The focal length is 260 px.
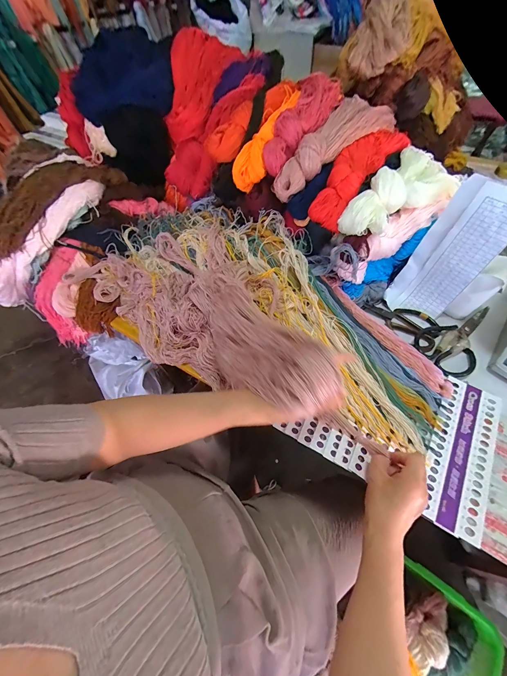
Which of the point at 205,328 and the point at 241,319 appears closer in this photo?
the point at 241,319

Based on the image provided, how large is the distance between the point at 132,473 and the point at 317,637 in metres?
0.39

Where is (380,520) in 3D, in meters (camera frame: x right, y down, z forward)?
(0.160, 0.231, 0.331)

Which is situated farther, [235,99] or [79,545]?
[235,99]

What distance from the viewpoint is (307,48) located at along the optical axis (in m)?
1.77

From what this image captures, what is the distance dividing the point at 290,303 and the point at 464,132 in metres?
0.93

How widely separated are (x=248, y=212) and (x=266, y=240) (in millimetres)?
81

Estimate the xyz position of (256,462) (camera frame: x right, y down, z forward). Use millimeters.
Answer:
(8, 393, 824)

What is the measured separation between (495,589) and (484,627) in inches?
3.72

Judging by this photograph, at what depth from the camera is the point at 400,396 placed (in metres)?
0.46

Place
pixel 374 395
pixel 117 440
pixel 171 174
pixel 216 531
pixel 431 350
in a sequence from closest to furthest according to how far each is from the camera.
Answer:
pixel 117 440, pixel 216 531, pixel 374 395, pixel 431 350, pixel 171 174

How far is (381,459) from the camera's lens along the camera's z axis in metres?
0.38

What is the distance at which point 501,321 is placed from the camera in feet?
1.82

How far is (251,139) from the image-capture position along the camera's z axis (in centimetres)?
54.3

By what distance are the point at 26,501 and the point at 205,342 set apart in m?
0.37

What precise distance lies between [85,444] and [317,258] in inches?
21.32

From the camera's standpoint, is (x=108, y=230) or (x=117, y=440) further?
(x=108, y=230)

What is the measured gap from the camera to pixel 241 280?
0.54 m

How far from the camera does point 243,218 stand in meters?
0.62

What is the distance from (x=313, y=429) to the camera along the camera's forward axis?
0.44 meters

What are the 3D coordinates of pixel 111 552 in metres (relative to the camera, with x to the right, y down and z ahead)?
(-0.120, 0.181, 0.221)

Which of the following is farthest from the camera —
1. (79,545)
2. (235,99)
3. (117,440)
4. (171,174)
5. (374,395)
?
(171,174)

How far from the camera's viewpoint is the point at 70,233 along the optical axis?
620 millimetres
